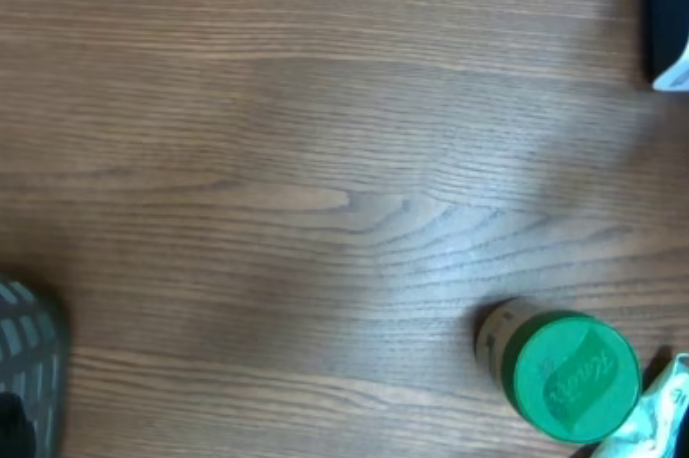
Write the position of the jar lid relative to the camera as x, y, z, in cm, using the axes x right, y up, z backward.

(13.1, -8.2, -29.7)

